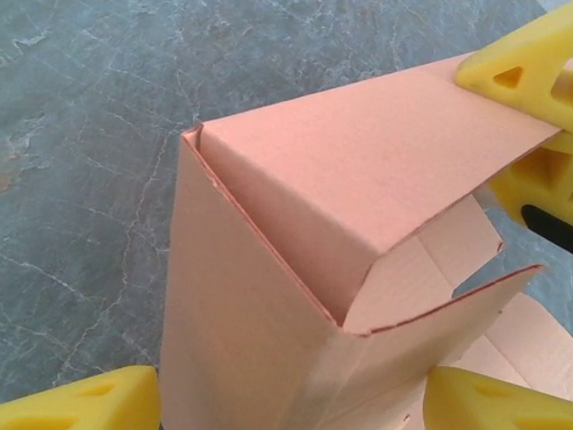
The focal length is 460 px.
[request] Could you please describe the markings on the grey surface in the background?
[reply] It has thin, pale, irregular veins running across it, like stone.
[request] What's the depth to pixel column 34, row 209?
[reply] 14.9 cm
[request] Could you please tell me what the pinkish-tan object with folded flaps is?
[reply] An open cardboard box
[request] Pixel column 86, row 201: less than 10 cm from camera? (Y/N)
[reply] N
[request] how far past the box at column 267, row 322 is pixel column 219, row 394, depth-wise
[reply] 2.3 cm
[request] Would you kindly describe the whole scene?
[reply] A partly open, light brown cardboard box stands on a dark grey surface, with its flaps folded at different angles. Yellow gripper fingers show at the bottom corners, and more yellow parts at the upper right are by one of the flaps.
